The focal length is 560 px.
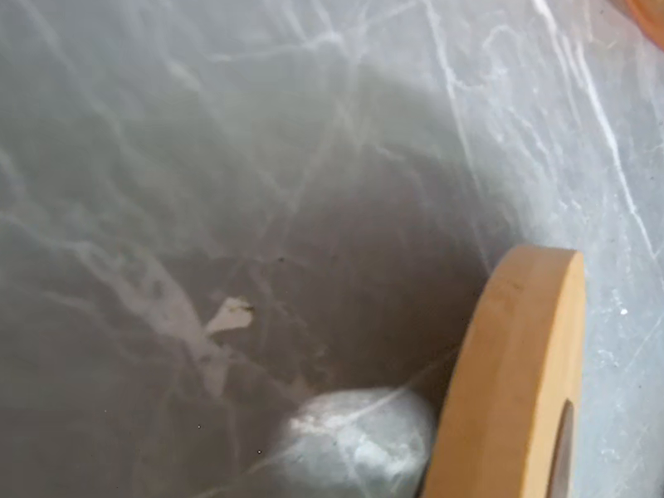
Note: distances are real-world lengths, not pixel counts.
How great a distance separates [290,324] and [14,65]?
52 mm

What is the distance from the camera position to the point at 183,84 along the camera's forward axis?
9.2 centimetres

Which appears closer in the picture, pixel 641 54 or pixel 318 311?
pixel 318 311

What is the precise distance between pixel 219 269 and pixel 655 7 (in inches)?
4.39

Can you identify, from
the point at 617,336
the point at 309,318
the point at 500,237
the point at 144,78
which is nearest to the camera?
the point at 144,78

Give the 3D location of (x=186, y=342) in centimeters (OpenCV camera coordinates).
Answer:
(-2.3, 1.5, 10.0)

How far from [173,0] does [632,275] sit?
15.2 centimetres

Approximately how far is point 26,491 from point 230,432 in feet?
0.098

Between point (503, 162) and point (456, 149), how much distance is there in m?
0.015

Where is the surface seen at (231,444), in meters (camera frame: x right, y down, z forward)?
(-0.018, 0.034, 0.108)

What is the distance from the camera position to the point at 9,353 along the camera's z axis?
0.289 ft

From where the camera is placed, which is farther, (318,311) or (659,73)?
(659,73)

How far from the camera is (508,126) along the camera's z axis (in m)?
0.128

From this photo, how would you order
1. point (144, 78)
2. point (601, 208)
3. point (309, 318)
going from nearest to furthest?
point (144, 78)
point (309, 318)
point (601, 208)

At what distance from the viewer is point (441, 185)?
12.1cm

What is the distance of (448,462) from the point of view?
0.063 metres

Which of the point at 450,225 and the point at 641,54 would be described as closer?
the point at 450,225

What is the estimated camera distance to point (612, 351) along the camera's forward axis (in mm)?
176

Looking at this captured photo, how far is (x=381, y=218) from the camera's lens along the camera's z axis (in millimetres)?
115

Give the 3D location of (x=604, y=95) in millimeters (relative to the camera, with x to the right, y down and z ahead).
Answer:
(74, -40, 144)

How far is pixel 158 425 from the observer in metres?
0.100

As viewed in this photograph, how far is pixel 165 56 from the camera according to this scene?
0.297 feet
